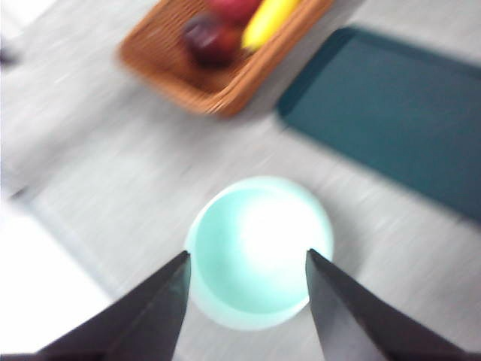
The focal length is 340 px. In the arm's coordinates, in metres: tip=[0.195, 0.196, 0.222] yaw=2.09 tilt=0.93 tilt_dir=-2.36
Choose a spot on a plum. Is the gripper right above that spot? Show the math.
Plum: at (212, 39)
Where the gripper would land: (322, 325)
Error right in the image ≈ -0.087 m
Error up in the image ≈ 0.303 m
Image right, in the arm's axes = (cos(yaw), sin(yaw)) = (cos(2.09), sin(2.09)) = (-0.496, 0.868)
Image up, in the arm's axes = (-sin(yaw), cos(yaw)) = (-0.868, -0.496)
Move = error right * image right + error up * image up = -0.087 * (-0.496, 0.868) + 0.303 * (-0.868, -0.496) = (-0.220, -0.226) m
Goal = tip + move = (0.195, 0.196) + (-0.220, -0.226) = (-0.025, -0.030) m
Length of the move = sqrt((-0.220)^2 + (-0.226)^2) = 0.315 m
Lined up (within 0.02 m)? 0.315 >= 0.02, so no
